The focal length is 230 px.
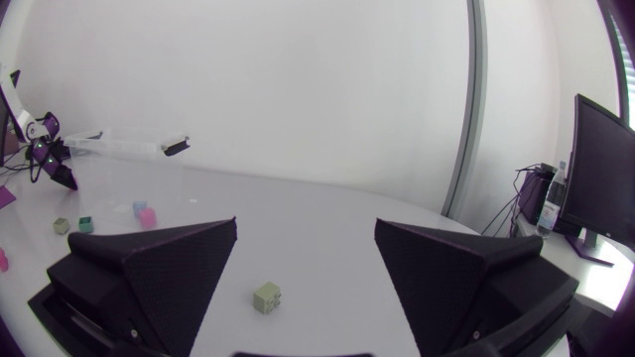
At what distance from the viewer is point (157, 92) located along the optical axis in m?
0.70

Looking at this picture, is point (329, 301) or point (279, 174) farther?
point (279, 174)

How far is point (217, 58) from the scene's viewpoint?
2.251 ft

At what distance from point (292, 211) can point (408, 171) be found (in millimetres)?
528

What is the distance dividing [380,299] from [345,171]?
0.57 metres

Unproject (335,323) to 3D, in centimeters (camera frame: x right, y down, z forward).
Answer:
(3.5, 20.3, 24.0)

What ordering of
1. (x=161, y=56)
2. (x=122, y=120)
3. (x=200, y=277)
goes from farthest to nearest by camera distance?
(x=122, y=120), (x=161, y=56), (x=200, y=277)

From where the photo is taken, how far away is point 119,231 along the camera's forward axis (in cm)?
31.6

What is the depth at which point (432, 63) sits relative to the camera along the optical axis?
730 millimetres

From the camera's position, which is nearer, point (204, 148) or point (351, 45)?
point (351, 45)

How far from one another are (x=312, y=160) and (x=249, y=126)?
25.1 cm

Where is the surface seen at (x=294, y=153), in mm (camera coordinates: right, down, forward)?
(-51, -49, 794)

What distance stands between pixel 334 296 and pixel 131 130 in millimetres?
582

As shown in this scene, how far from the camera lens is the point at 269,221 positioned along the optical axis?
1.622ft

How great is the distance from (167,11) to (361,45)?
783 millimetres

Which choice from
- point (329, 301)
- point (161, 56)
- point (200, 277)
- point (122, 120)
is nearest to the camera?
point (200, 277)

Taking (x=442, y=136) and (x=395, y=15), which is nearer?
(x=395, y=15)

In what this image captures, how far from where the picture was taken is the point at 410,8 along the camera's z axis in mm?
665

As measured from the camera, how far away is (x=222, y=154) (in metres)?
0.78

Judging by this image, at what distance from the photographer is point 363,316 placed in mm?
253

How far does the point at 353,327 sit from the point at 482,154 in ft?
3.35

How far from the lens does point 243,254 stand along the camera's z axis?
0.36 m

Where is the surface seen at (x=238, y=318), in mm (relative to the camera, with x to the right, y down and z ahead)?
(-87, 189, 225)
